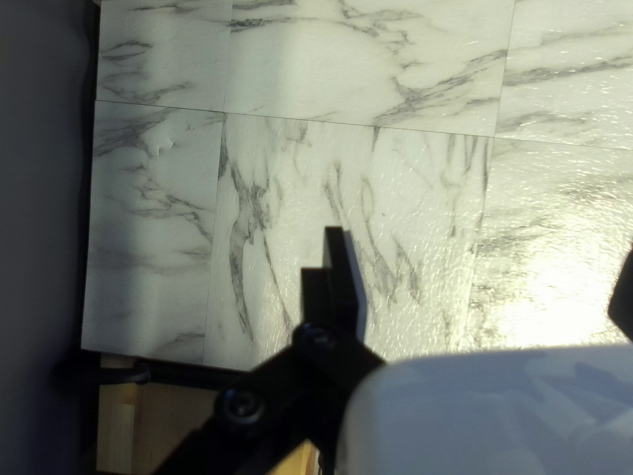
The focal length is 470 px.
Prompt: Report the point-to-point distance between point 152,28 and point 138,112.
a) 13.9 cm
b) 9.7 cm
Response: b) 9.7 cm

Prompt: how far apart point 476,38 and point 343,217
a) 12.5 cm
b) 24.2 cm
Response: b) 24.2 cm

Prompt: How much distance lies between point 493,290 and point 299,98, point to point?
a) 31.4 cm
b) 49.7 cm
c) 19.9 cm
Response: a) 31.4 cm

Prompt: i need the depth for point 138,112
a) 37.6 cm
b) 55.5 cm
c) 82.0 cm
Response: b) 55.5 cm

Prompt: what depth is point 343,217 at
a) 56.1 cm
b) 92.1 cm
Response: a) 56.1 cm

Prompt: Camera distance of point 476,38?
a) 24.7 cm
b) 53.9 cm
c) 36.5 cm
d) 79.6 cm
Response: b) 53.9 cm

